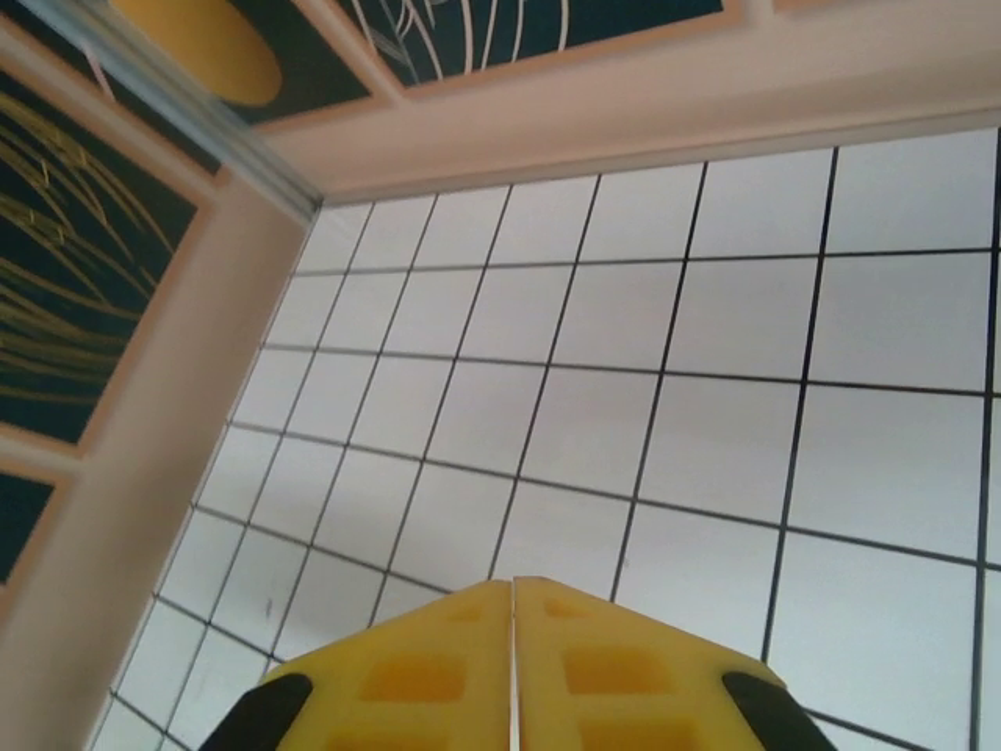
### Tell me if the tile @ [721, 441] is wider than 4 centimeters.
yes

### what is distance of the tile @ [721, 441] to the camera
42.9 centimeters

